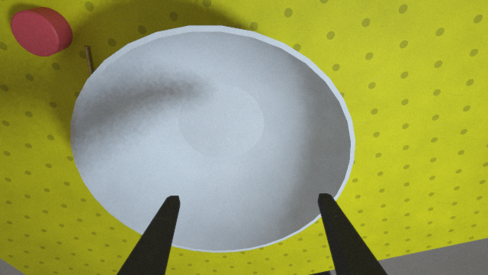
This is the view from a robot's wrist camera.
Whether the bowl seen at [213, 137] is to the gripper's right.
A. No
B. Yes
A.
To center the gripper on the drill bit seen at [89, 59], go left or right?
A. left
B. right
A.
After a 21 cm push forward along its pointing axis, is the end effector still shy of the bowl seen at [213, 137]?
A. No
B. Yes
A.
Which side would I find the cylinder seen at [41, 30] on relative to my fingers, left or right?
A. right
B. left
B.
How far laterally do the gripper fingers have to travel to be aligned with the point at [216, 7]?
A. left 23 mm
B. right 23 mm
A.
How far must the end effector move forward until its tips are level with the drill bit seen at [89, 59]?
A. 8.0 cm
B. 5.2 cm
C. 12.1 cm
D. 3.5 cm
C.
